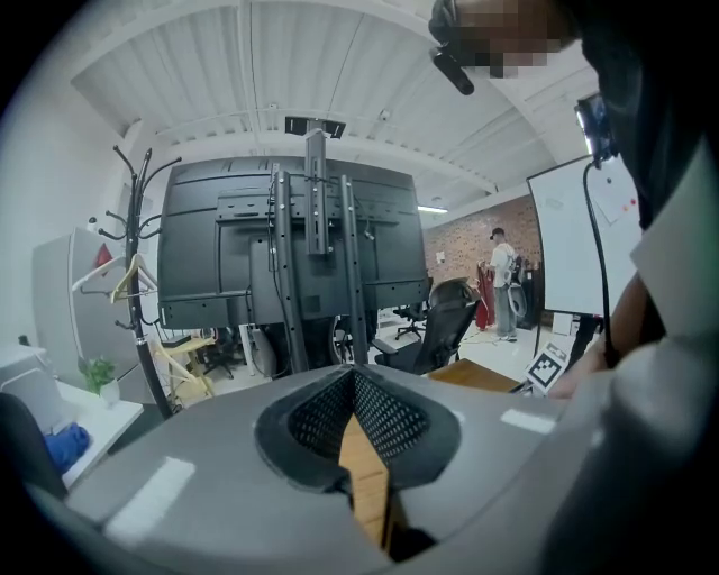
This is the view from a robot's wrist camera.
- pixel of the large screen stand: <309, 242>
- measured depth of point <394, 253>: 28.9 inches
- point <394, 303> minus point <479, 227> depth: -103.1 inches
